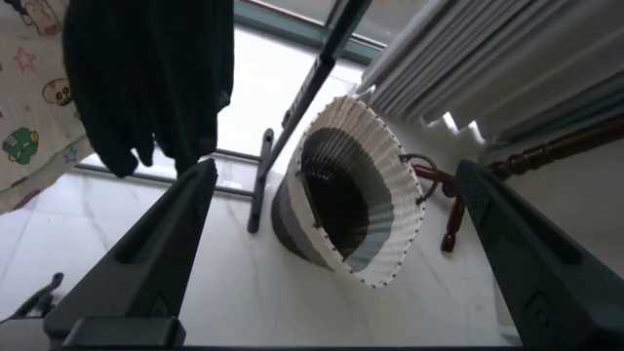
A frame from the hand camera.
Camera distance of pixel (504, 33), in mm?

967 mm

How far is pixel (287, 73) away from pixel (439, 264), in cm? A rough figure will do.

105 cm

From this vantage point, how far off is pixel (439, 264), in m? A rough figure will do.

1.35 m

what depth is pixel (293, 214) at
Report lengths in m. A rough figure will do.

0.89 m

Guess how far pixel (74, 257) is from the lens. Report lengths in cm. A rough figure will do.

95 cm

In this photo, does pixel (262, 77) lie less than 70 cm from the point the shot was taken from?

no

